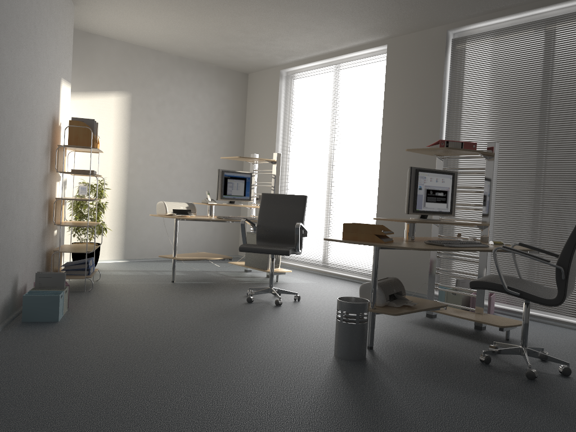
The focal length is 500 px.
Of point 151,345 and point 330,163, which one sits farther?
point 330,163

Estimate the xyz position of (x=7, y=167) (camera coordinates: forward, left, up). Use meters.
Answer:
(3.42, 1.92, 0.33)

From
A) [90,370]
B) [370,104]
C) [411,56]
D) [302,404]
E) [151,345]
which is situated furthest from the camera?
[370,104]

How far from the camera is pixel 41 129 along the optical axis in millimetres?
4308

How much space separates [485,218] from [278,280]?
2.65 metres

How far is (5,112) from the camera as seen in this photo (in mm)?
3308

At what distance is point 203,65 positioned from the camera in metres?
7.55

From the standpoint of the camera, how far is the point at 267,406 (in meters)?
2.38

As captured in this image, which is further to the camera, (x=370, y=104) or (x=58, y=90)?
(x=370, y=104)

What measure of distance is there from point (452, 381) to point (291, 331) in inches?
50.7

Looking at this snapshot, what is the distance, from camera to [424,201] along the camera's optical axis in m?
4.00

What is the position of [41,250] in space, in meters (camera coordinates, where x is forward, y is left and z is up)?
(4.55, 2.25, -0.31)

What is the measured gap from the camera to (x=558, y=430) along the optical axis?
2315mm

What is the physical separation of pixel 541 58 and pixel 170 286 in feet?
14.2

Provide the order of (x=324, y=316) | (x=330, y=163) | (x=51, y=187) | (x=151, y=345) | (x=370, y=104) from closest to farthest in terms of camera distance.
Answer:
(x=151, y=345) → (x=324, y=316) → (x=51, y=187) → (x=370, y=104) → (x=330, y=163)

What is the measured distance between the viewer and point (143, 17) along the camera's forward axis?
5765mm

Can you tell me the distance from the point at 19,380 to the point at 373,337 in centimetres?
214

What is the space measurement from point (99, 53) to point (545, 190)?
18.2 feet

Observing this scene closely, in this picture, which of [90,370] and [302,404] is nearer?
[302,404]

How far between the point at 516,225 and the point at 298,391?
326 cm

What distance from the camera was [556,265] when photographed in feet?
9.52

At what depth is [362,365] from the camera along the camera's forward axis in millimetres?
3076

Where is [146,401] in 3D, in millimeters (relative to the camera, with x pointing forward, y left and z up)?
(2364, 670, -878)
